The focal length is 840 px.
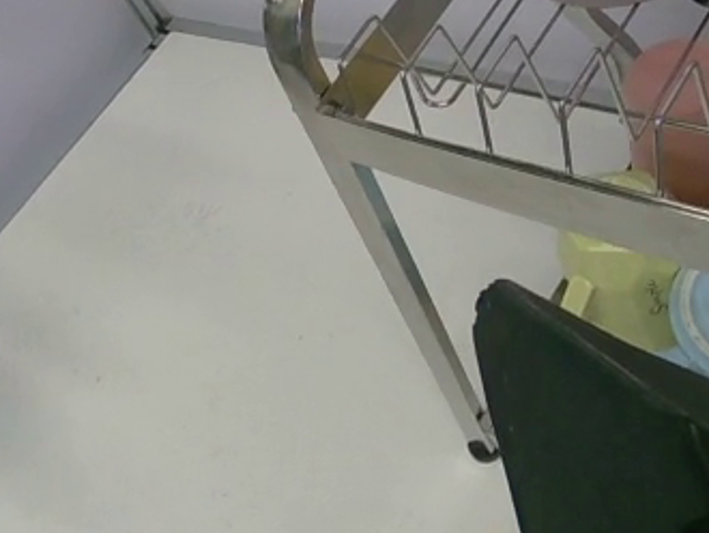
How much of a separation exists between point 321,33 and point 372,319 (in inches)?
15.45

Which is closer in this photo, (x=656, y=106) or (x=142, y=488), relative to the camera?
(x=656, y=106)

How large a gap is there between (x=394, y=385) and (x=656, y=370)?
1.895 ft

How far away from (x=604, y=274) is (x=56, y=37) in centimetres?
80.9

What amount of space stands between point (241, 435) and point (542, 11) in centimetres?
44.5

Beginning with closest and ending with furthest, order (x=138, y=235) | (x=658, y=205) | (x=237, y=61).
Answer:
(x=658, y=205)
(x=138, y=235)
(x=237, y=61)

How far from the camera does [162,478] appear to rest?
703mm

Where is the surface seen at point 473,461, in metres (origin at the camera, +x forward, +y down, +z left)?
(0.624, 0.136, -0.082)

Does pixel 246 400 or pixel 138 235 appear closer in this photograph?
pixel 246 400

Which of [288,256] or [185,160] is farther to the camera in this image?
[185,160]

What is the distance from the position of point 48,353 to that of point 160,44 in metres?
0.506

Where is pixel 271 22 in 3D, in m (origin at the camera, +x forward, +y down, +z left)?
(0.314, -0.094, 0.032)

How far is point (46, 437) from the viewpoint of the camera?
76.9cm

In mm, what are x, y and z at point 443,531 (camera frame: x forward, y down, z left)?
(603, 180, -58)

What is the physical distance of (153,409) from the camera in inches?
29.36

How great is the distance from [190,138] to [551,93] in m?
0.398

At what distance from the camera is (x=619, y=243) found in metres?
0.282

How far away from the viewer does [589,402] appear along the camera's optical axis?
0.108 meters

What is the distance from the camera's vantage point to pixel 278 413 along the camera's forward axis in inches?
27.53

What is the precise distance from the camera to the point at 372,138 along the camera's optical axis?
323 mm

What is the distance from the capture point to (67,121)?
43.03 inches

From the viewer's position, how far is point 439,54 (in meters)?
0.863

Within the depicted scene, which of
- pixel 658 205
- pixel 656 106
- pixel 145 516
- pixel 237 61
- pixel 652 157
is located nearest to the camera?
pixel 658 205
